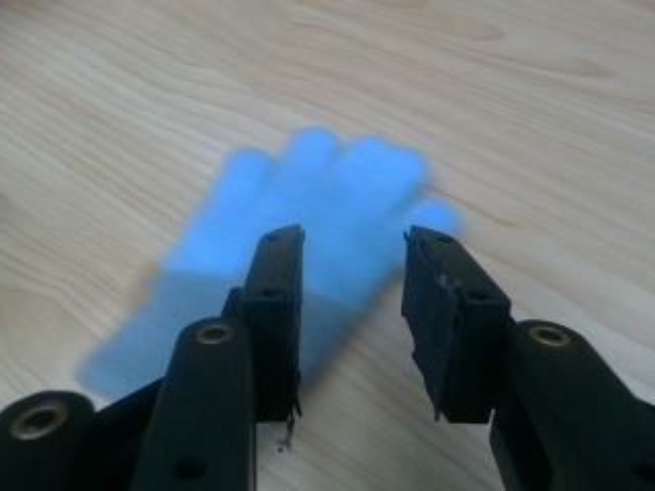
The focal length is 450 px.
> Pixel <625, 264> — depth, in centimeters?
15.9
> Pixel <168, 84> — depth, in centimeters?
20.4
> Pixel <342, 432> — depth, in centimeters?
13.6
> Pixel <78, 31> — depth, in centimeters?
22.3
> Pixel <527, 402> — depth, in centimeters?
6.3
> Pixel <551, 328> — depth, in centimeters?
7.3
